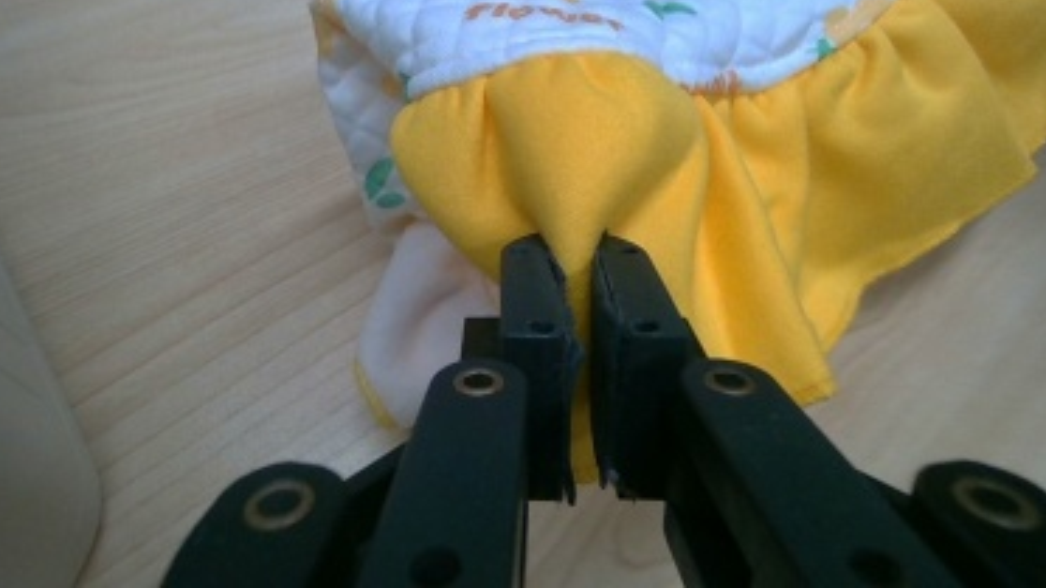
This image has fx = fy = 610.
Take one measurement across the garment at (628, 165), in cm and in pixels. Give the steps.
True span ~ 21.2 cm
Edge pixels: (362, 180), (1041, 142)
Apparent span = sqrt((1041 - 362)**2 + (180 - 142)**2) = 680 px
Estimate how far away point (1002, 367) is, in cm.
20.3
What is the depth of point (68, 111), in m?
0.208
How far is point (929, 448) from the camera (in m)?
0.185
